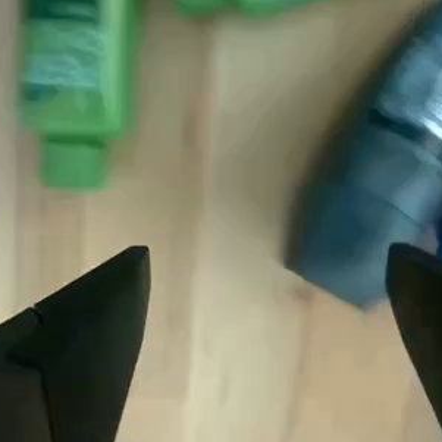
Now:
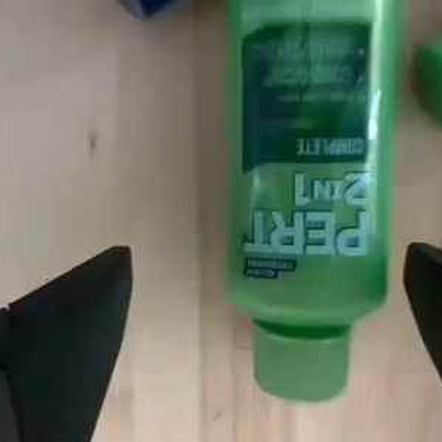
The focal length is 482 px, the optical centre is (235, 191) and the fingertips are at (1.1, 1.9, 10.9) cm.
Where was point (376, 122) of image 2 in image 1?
out of view
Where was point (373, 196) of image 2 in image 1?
[111, 49]
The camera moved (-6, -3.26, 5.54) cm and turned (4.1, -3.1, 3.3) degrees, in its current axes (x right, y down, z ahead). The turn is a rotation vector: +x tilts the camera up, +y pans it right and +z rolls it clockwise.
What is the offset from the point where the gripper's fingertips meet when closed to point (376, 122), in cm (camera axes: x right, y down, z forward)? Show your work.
In image 1: out of view, so can't triangulate
Estimated depth: about 9.6 cm
Right of the camera = (x - centre x) * depth / focal length = (376 - 235) * 9.6 / 482 = 2.8 cm
Down from the camera = (y - centre y) * depth / focal length = (122 - 191) * 9.6 / 482 = -1.4 cm
From the fingertips = (right, down, depth) - fingertips = (2.8, -1.4, 9.6) - (1.1, 1.9, 10.9) = (1.7, -3.3, -1.3) cm
Between the fingers? no
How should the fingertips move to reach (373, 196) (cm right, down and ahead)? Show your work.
In image 1: (111, 49)
Lens distortion: small
Corrected for the turn = (111, 49) rotated by (-4.1, 3.1, -3.3) degrees = (134, 94)
Shift in x = 134 - 373 = -239 px
Pixels from centre = 134 - 235 = -101 px
Depth = (focal length * move right - pixels from centre * move ahead) / shift = (482 * (-6) - (-101) * 5.54) / (-239) = (-2892 - (-559.54)) / (-239) = -2332.46 / (-239) = 9.8 cm
Right of the camera = (x - centre x) * depth / focal length = (373 - 235) * 9.8 / 482 = 2.8 cm
Down from the camera = (y - centre y) * depth / focal length = (196 - 191) * 9.8 / 482 = 0.1 cm
From the fingertips = (right, down, depth) - fingertips = (2.8, 0.1, 9.8) - (1.1, 1.9, 10.9) = (1.7, -1.8, -1.1) cm
Between the fingers? no
